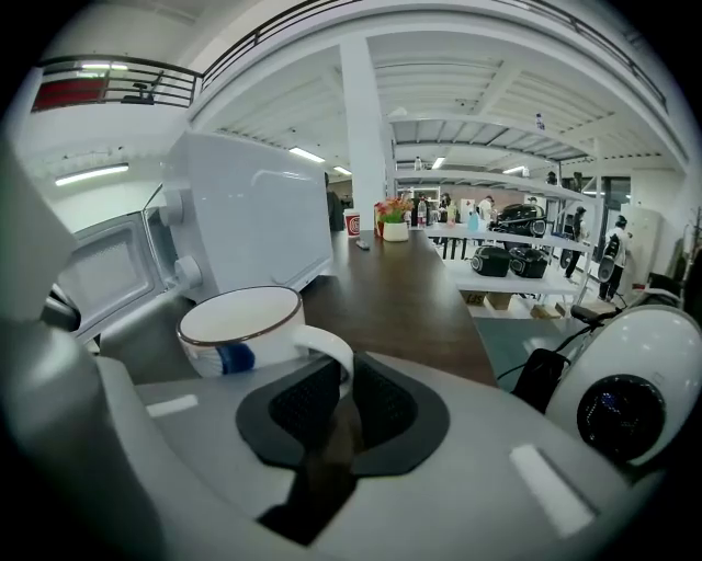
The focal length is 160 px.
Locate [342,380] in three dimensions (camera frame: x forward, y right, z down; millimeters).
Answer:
(99, -5, 69)

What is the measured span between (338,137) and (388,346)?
4.108 m

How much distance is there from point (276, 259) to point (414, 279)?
0.260 metres

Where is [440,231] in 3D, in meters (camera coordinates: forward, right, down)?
(1.080, 0.649, -0.320)

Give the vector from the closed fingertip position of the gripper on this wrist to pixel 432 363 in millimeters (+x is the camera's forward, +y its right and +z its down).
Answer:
(42, 92, 36)

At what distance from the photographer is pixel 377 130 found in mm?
855

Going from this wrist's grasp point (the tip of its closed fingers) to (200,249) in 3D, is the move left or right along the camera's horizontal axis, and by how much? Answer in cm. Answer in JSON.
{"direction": "left", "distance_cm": 14.1}

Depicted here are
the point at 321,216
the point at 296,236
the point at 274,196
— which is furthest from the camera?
the point at 321,216

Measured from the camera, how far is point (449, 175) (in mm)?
920

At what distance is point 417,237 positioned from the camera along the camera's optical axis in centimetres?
73.0

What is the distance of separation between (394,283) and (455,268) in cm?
143.9

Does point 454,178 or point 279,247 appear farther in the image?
point 454,178

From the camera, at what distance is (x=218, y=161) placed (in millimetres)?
125

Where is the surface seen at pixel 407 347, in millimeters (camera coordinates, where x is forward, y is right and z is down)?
(173, 65, 81)

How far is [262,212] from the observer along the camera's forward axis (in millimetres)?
196

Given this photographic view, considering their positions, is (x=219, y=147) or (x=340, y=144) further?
(x=340, y=144)

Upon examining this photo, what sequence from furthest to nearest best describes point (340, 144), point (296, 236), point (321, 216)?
point (340, 144) → point (321, 216) → point (296, 236)

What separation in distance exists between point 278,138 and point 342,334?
13.029ft

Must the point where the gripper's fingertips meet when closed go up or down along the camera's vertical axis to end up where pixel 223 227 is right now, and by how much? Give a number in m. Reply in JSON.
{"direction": "up", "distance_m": 0.105}

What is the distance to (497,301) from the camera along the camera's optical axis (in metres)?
1.317

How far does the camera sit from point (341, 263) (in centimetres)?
46.8

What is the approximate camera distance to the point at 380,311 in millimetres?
241

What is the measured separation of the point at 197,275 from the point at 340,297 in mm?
213

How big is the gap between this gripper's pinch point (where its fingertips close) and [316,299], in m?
0.193

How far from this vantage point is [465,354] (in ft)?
0.487

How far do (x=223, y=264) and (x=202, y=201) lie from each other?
0.068m

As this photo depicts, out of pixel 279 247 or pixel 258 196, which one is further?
pixel 279 247
